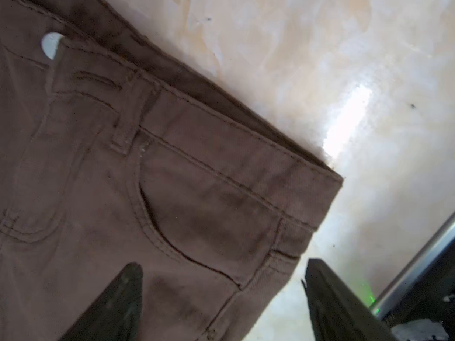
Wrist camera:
> How far is the waistband from where the picture was taken? Use a full sentence.
Looking through the camera, the waistband is about 0.162m away.
> I want to know how far the brown cloth is from the camera. Use a full sentence.
The range from the camera to the brown cloth is 0.185m.
> More than 0.1m wide: is that true of the pocket at x=203, y=220? Answer yes or no.
no
> Give me the longest visible dimension of the pocket at x=203, y=220. Use a full sentence.
Measured end to end, the pocket at x=203, y=220 is approximately 0.109m.
> What is the distance between the camera and the pale metal button? Use a full sentence.
In camera coordinates, the pale metal button has a depth of 0.159m.
